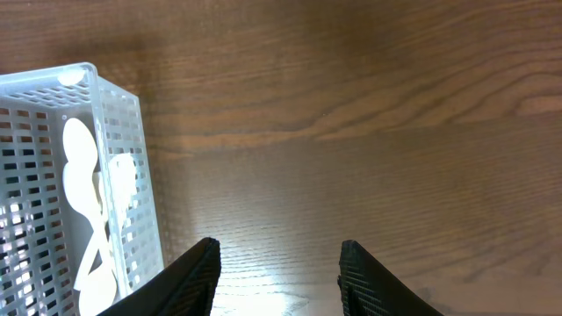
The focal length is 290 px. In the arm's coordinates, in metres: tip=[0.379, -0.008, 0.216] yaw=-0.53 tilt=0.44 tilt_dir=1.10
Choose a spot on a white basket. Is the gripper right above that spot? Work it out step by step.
White basket: at (47, 96)
Spot straight below the gripper: (284, 190)
Offset right in the image ≈ -0.233 m
Offset up in the image ≈ 0.094 m
Image right, in the arm's axes = (cos(yaw), sin(yaw)) = (cos(-0.53), sin(-0.53)) = (0.863, -0.506)
Image up, in the arm's axes = (-sin(yaw), cos(yaw)) = (0.506, 0.863)
Move = offset right · image right + offset up · image up = -0.233 · (0.863, -0.506) + 0.094 · (0.506, 0.863) = (-0.154, 0.199) m
Goal = tip + move = (0.379, -0.008) + (-0.154, 0.199) = (0.225, 0.191) m
Length of the move = √((-0.154)² + 0.199²) = 0.252 m
Lined up (within 0.02 m)? 0.252 ≥ 0.02, so no
